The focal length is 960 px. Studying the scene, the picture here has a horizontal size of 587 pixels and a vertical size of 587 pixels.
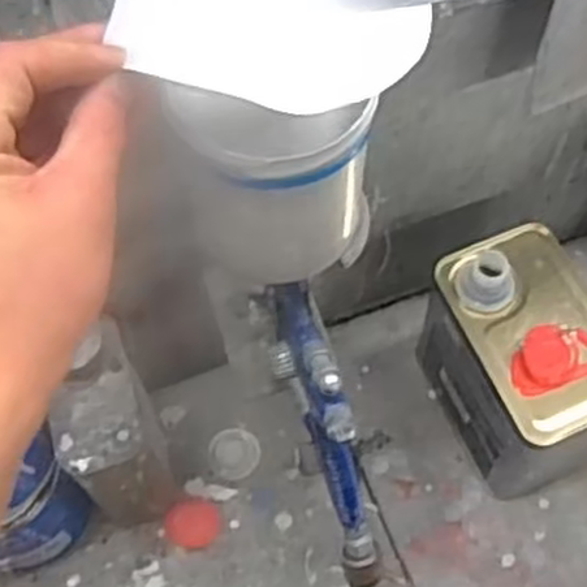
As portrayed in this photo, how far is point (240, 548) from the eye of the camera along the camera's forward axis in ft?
2.69

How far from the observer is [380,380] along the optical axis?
896 mm

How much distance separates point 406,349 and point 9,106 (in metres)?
0.62

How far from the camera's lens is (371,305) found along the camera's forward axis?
92.2 cm

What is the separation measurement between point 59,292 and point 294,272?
167 mm

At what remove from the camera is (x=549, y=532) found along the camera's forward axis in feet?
2.69

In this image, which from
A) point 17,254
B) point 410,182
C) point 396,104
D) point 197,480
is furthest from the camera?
point 197,480

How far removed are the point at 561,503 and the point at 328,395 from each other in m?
0.41

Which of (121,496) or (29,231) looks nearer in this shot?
(29,231)

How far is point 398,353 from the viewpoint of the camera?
902 mm

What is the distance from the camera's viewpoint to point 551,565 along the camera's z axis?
2.664 feet

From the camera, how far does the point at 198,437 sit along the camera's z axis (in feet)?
2.85

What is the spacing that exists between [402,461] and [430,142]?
0.30m

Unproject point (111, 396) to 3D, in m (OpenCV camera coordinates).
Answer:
(-0.131, 0.074, 0.703)

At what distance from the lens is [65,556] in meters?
0.83

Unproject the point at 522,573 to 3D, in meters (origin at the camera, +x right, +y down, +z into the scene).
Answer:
(0.196, 0.239, 0.815)

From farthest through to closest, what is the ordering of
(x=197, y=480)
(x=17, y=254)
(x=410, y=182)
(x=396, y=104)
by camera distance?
(x=197, y=480) > (x=410, y=182) > (x=396, y=104) > (x=17, y=254)

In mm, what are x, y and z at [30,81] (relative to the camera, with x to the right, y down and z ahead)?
(-90, -73, 333)

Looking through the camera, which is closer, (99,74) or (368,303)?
(99,74)

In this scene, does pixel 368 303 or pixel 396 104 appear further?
pixel 368 303

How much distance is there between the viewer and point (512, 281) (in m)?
0.74

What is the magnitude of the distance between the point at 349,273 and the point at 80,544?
1.083 feet

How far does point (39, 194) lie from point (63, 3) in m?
0.18
